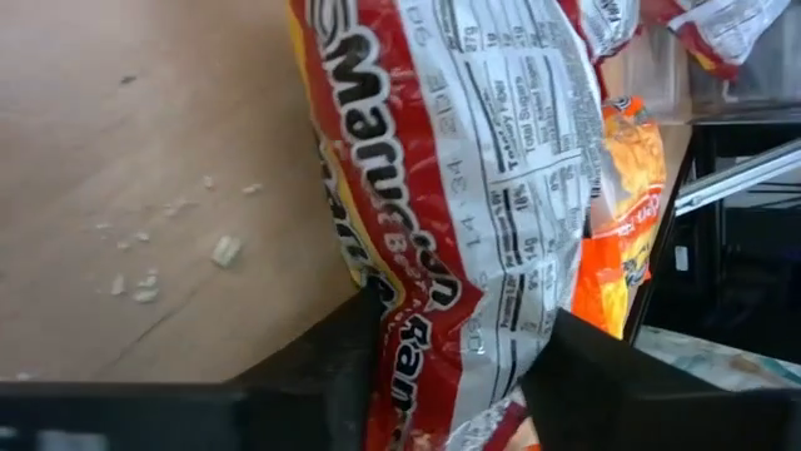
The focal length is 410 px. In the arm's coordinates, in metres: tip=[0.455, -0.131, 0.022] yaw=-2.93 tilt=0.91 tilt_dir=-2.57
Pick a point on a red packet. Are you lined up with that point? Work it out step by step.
Red packet: at (476, 188)
Where the gripper would land if it went straight down: (391, 291)
Offset right in the image ≈ -0.028 m, after correcting for the viewing angle (in raw pixels, the point is right of the landing spot)
Offset up in the image ≈ 0.028 m
Image right, in the arm's axes = (cos(yaw), sin(yaw)) = (cos(-2.93), sin(-2.93)) = (-0.978, -0.210)
Image up, in the arm's axes = (-sin(yaw), cos(yaw)) = (0.210, -0.978)
Move = offset right * image right + offset up * image up = -0.028 * (-0.978, -0.210) + 0.028 * (0.210, -0.978) = (0.033, -0.022) m
Target = tip + move = (0.455, -0.131) + (0.033, -0.022) = (0.488, -0.153) m
Length of the move = sqrt(0.033^2 + (-0.022)^2) = 0.040 m
Lined up (within 0.02 m)? 0.040 >= 0.02, so no
